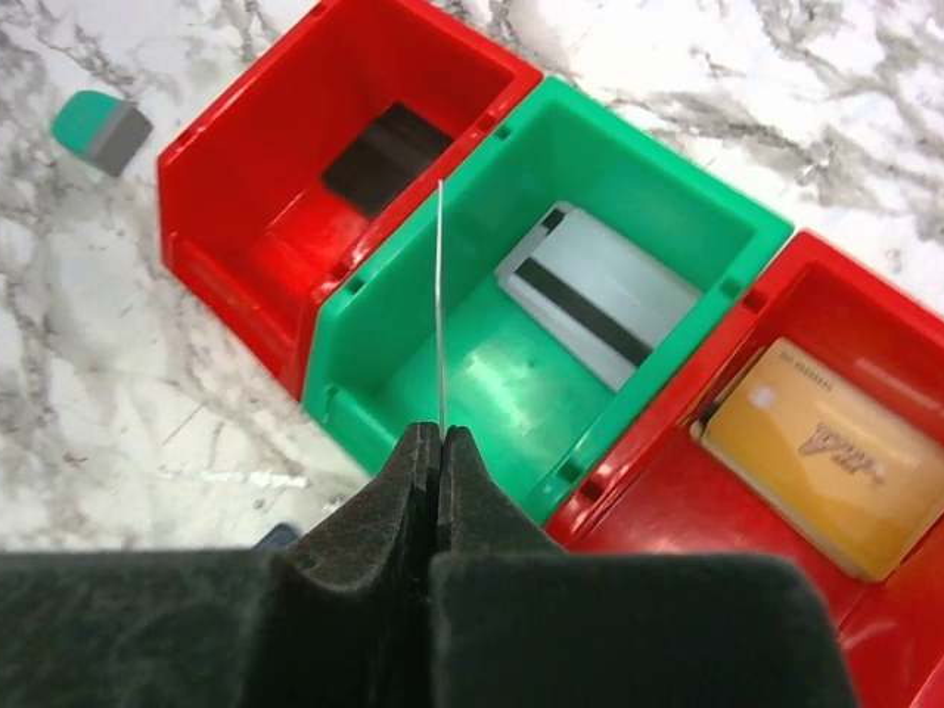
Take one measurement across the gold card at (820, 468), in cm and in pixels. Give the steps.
True span ≈ 6.1 cm
Edge pixels: (783, 514), (876, 403)
Span in the image = √((876 − 783)² + (514 − 403)²) = 145 px
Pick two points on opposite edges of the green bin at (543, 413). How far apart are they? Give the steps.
True span ≈ 11.7 cm
Edge pixels: (446, 185), (669, 378)
Span in the image = √((669 − 446)² + (378 − 185)²) = 295 px
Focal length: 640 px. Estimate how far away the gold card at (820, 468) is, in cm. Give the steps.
Distance = focal length × true span / span in the image = 640 × 6.1 / 145 = 26.9 cm
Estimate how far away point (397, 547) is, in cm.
7.9
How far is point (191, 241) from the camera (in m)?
0.328
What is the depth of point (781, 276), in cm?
22.5
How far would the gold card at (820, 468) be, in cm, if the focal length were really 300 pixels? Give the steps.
Distance = focal length × true span / span in the image = 300 × 6.1 / 145 = 12.6 cm
